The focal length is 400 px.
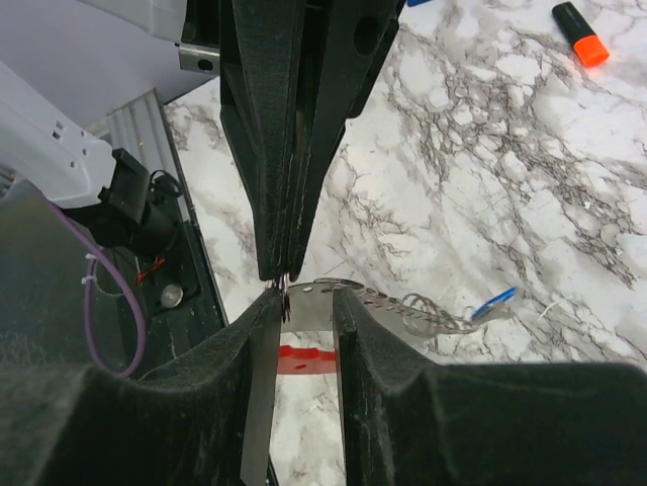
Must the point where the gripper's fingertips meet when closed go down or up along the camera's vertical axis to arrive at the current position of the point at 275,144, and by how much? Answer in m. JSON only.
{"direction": "up", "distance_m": 0.048}

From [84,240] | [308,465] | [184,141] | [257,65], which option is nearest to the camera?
[257,65]

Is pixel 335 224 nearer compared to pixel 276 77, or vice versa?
pixel 276 77

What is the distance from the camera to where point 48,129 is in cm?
32.6

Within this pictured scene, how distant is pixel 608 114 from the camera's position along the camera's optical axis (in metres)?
0.436

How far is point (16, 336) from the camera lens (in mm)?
522

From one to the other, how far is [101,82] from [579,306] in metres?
0.713

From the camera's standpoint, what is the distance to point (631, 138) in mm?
418

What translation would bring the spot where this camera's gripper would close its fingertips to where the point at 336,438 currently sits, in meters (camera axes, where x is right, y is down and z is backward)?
(0.017, 0.166, -0.227)

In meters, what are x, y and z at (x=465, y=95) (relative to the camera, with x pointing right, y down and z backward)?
(0.175, -0.186, -0.495)

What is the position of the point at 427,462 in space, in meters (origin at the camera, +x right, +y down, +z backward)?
(0.009, 0.019, -0.035)

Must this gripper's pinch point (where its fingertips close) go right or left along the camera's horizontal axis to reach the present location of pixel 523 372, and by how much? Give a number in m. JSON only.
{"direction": "right", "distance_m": 0.024}

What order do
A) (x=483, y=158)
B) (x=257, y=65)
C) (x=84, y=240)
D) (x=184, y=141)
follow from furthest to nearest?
(x=184, y=141)
(x=483, y=158)
(x=84, y=240)
(x=257, y=65)

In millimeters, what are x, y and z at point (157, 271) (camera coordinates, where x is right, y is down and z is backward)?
(-212, 34, -501)

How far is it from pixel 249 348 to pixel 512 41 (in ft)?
1.878

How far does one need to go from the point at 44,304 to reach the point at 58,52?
35.5 cm

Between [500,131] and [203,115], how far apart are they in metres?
0.421

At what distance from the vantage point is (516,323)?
1.231 feet

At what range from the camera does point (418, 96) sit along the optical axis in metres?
0.514

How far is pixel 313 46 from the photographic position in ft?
0.376

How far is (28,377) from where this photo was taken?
0.112 ft

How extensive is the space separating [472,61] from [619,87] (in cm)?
16.8

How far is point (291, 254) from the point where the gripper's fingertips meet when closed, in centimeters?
2.2

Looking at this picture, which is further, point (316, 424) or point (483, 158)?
point (483, 158)

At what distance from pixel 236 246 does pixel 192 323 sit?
10.4 cm

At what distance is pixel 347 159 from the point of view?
503mm
